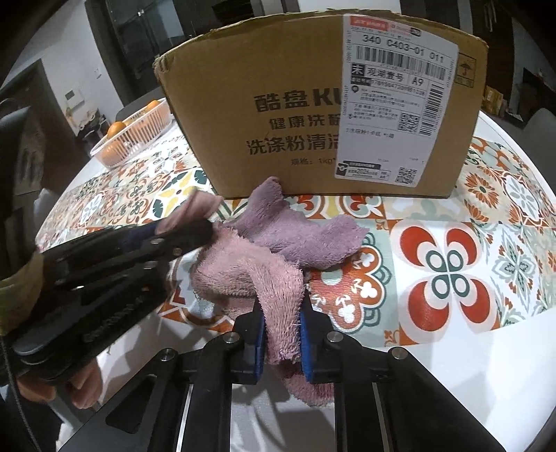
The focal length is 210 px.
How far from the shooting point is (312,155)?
0.491 ft

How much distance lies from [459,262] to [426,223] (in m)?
0.044

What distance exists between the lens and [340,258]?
0.430 ft

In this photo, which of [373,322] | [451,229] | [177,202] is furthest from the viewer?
[177,202]

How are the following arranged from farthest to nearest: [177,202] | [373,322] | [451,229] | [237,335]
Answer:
1. [177,202]
2. [451,229]
3. [373,322]
4. [237,335]

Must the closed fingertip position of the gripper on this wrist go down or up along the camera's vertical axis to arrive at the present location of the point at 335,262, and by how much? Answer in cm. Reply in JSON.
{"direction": "up", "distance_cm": 2.2}

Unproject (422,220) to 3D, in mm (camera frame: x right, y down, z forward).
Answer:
(118, -16, 151)

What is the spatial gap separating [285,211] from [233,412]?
0.504 feet

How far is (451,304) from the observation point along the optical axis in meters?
0.108

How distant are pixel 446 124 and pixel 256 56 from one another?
0.133m

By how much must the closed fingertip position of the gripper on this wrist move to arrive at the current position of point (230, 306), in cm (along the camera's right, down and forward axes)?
(-3.5, 0.8, 0.6)

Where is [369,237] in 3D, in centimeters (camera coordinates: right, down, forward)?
(6.7, -0.1, 15.3)

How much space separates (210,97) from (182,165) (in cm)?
19.5

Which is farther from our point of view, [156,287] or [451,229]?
[451,229]

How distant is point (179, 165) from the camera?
286 mm

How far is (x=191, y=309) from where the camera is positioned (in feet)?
0.479

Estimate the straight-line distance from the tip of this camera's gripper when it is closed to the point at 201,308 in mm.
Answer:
64

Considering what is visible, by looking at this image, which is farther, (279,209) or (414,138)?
(279,209)

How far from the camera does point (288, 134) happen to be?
0.451 feet

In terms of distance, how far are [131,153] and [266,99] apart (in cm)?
45.9

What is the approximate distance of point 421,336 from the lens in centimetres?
10.4

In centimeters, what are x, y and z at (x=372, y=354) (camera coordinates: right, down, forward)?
(3.5, 4.4, 6.8)

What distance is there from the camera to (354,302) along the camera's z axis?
12.7 centimetres

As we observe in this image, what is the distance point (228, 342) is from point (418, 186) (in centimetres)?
18.1

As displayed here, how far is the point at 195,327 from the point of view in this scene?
0.137 metres

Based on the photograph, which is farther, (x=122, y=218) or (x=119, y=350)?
(x=122, y=218)

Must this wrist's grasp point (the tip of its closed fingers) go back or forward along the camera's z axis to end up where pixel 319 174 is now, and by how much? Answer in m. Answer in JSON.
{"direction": "forward", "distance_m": 0.035}
